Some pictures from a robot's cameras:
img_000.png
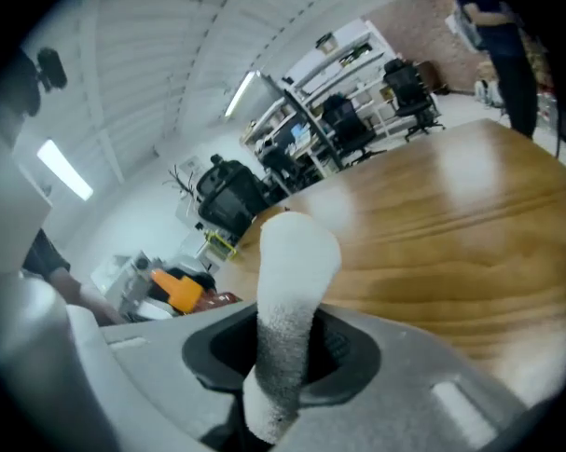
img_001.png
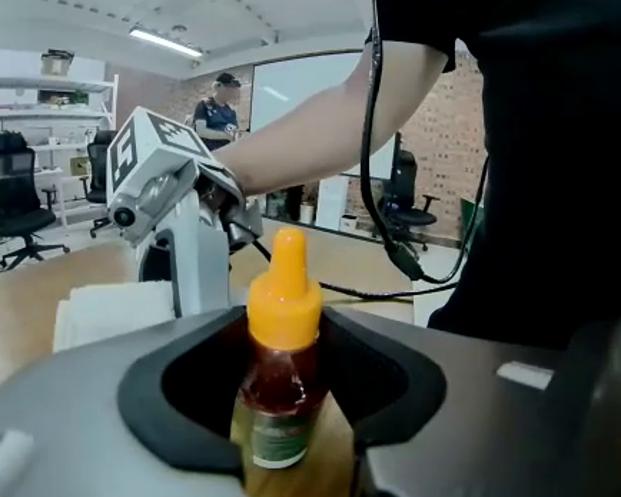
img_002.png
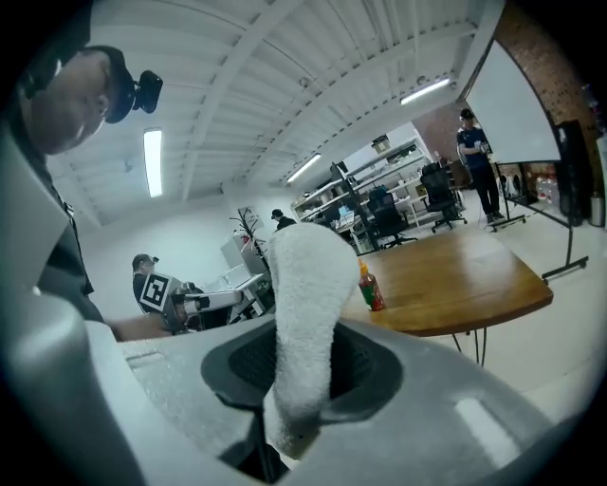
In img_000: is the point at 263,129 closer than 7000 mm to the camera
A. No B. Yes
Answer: B.
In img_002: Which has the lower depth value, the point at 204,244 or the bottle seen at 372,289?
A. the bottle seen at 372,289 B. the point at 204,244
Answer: A.
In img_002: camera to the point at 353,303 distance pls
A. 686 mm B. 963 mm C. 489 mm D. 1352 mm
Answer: C.
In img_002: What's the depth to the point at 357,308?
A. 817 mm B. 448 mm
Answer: B.
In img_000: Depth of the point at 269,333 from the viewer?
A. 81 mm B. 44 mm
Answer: A.
